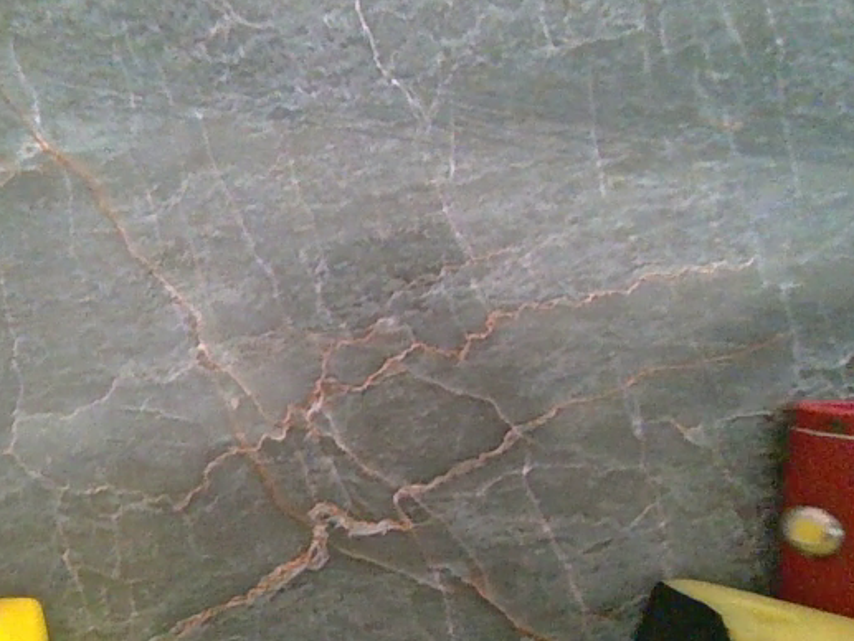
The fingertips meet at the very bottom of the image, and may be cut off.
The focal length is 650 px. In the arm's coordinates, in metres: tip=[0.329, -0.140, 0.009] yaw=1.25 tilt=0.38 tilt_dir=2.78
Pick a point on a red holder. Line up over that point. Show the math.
Red holder: at (830, 481)
Where the gripper would land: (347, 611)
Gap right in the picture ≈ 0.063 m
Gap up in the picture ≈ 0.020 m
Picture right, in the arm's axes = (cos(yaw), sin(yaw)) = (cos(1.25), sin(1.25)) = (0.315, 0.949)
Picture up, in the arm's axes = (-sin(yaw), cos(yaw)) = (-0.949, 0.315)
Move = gap right · picture right + gap up · picture up = 0.063 · (0.315, 0.949) + 0.020 · (-0.949, 0.315) = (0.001, 0.066) m
Goal = tip + move = (0.329, -0.140) + (0.001, 0.066) = (0.330, -0.074) m
Length of the move = √(0.001² + 0.066²) = 0.066 m
Already lined up (within 0.02 m)? 0.066 ≥ 0.02, so no
